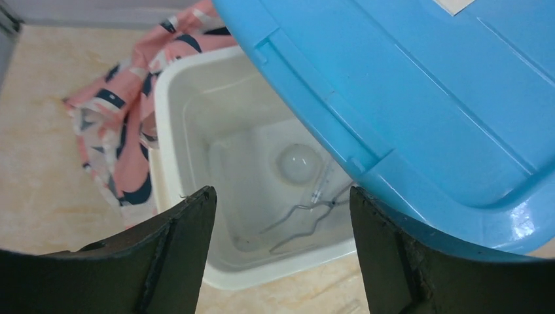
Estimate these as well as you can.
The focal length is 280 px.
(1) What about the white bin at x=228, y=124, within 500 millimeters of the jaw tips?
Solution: Yes.
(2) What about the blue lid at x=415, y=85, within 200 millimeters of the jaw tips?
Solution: Yes.
